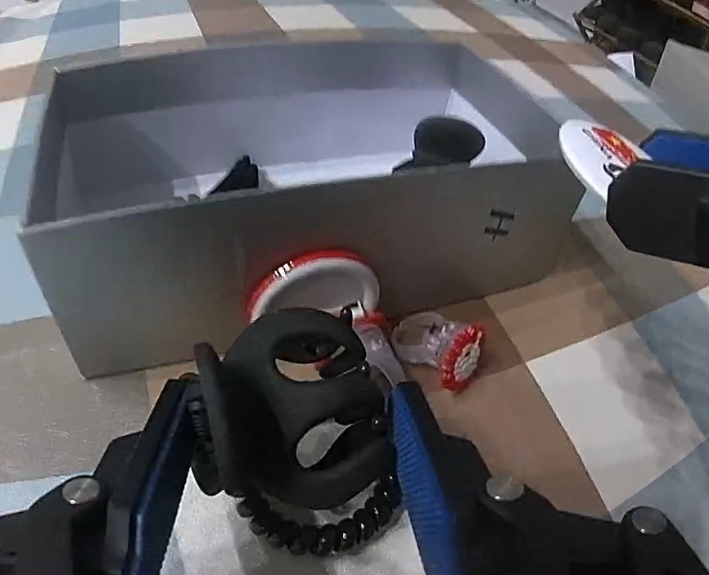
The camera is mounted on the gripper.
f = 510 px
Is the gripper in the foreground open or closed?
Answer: Open, with its jaws apart
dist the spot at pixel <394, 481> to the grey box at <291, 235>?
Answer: 7.3 centimeters
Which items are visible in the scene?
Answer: Open box, black hair claw clip, black coiled band, round red-and-white items, small clear-and-red items, tablecloth, gripper jaws
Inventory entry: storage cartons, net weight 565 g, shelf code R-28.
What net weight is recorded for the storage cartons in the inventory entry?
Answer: 565 g
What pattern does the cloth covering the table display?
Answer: A checked pattern
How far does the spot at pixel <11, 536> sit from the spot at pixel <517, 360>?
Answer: 16.5 centimeters
